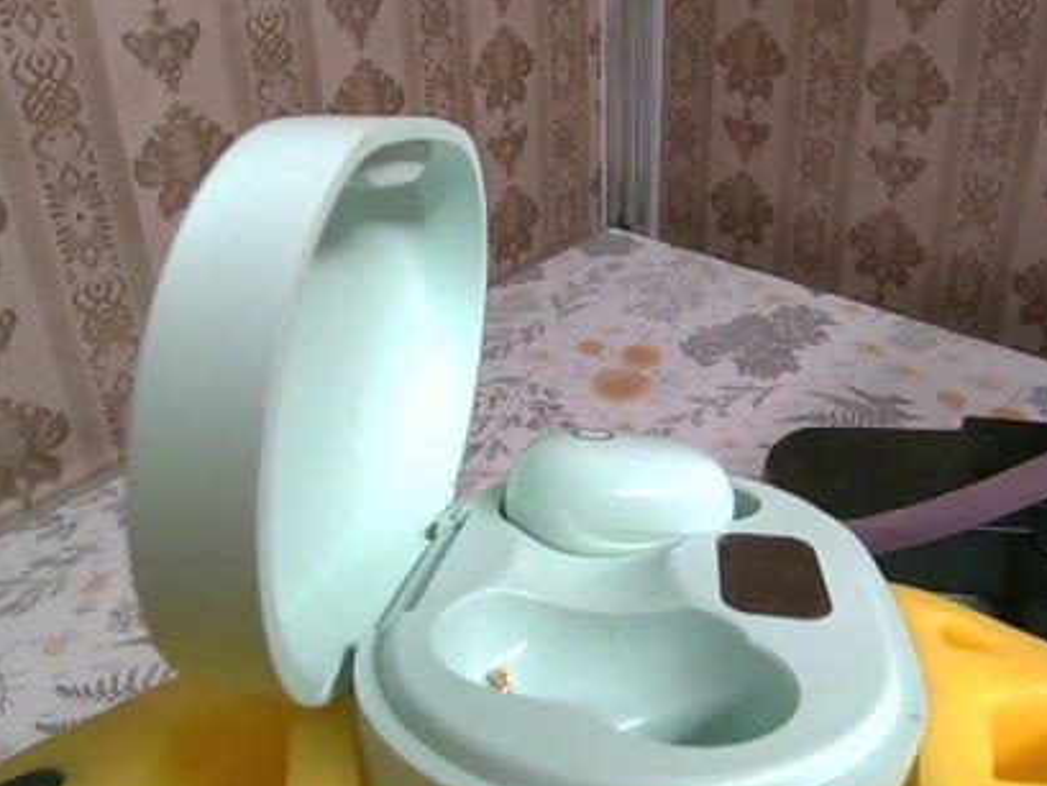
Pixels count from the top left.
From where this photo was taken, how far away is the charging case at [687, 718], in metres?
~0.068 m.
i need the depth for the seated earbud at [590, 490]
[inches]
~3.4 in.
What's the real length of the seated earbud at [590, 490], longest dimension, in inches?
~0.8 in.
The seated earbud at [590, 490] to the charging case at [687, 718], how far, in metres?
~0.024 m.
